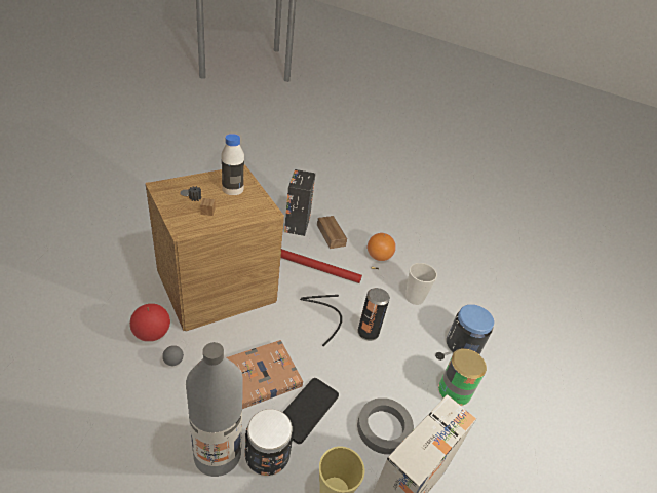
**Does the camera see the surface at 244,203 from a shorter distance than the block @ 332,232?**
yep

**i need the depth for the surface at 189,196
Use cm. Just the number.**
105.4

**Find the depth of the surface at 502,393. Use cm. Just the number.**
110.5

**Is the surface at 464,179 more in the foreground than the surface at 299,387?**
nope

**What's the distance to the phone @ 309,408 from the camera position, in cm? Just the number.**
100.8

